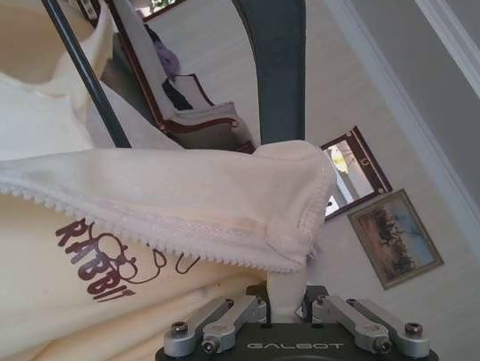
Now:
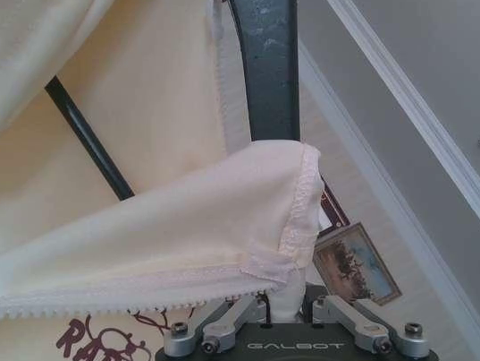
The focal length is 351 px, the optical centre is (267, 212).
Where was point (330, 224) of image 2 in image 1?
[372, 190]
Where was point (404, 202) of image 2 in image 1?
[451, 169]
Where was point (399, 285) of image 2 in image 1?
[441, 254]
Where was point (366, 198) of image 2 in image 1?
[411, 164]
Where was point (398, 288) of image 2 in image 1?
[440, 257]
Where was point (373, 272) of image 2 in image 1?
[414, 240]
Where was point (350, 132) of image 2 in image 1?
[397, 94]
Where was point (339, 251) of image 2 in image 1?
[380, 217]
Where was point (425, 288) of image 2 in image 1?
[468, 258]
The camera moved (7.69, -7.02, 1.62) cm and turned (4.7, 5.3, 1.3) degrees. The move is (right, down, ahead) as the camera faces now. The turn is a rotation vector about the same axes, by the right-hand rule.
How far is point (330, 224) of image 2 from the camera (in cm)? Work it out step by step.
Same point in image 1: (372, 190)
Lens distortion: small
Corrected for the turn = (372, 190) rotated by (-4.7, -5.3, -1.3) degrees = (337, 217)
Disparity in x = 337 − 330 = 7 px, too small to triangulate
Depth ≈ 355.2 cm
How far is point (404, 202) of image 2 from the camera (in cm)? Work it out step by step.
Same point in image 1: (451, 169)
Lens distortion: small
Corrected for the turn = (451, 169) rotated by (-4.7, -5.3, -1.3) degrees = (410, 196)
Disparity in x = 410 − 404 = 6 px, too small to triangulate
Depth ≈ 356.8 cm
